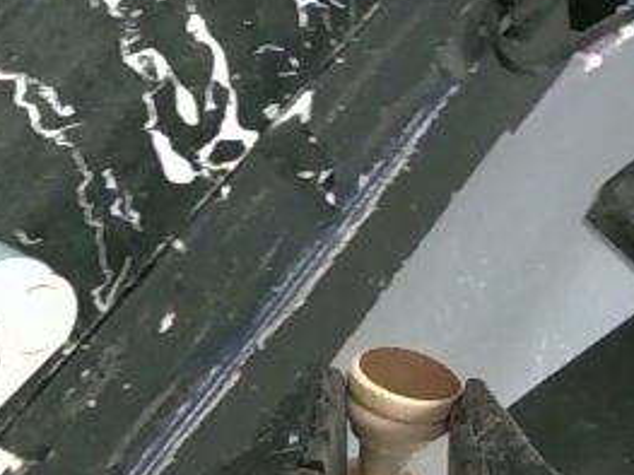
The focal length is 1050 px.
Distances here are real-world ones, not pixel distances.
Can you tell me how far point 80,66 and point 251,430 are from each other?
0.181 meters

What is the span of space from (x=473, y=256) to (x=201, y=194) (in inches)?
8.24

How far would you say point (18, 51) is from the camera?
0.974 ft

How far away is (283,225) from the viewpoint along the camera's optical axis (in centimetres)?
41.1

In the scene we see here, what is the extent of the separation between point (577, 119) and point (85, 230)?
341 millimetres

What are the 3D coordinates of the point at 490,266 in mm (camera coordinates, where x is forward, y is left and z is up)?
(559, -95, -16)

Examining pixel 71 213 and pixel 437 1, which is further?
pixel 437 1

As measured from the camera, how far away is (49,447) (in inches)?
13.93

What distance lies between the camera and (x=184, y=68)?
34.5cm

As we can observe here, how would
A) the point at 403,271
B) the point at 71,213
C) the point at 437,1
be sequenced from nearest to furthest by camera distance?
the point at 71,213 < the point at 437,1 < the point at 403,271

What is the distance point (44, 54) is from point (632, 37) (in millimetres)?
411

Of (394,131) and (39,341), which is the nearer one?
(39,341)

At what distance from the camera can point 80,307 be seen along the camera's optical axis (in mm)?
344

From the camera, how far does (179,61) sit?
13.48 inches

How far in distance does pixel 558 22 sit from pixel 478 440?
0.438 metres

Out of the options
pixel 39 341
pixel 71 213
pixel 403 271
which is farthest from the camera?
pixel 403 271

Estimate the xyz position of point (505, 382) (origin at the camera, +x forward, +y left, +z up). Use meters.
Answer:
(0.624, -0.115, -0.088)

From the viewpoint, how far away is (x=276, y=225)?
407 mm

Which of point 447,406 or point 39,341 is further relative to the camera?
point 39,341

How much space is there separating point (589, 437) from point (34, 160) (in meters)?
0.199

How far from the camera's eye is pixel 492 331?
58.4 cm

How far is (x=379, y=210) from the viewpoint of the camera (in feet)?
1.493

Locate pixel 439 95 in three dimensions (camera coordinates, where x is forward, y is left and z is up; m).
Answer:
(0.466, -0.056, 0.063)
